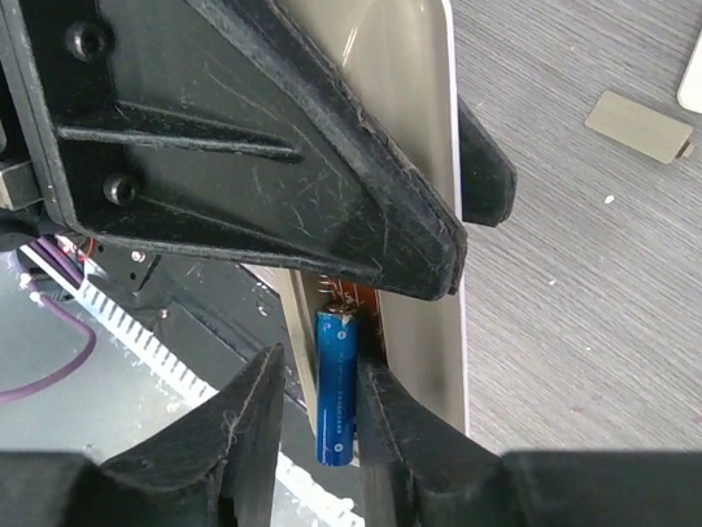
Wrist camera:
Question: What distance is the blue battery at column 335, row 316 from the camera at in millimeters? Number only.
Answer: 138

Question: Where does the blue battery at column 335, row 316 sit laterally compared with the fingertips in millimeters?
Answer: 5 right

